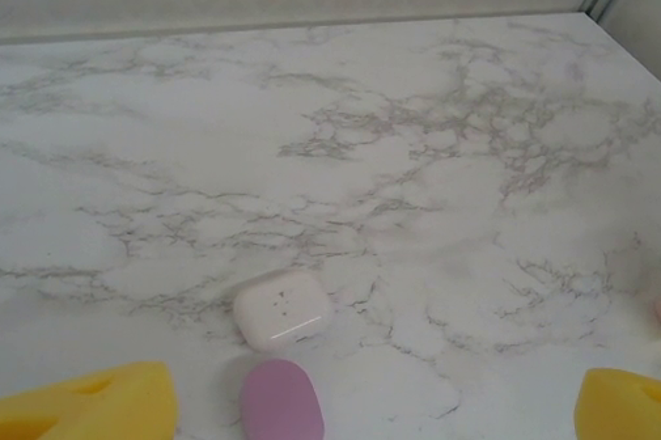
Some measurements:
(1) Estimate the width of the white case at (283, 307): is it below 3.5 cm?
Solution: no
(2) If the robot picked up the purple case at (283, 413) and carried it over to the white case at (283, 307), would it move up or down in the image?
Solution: up
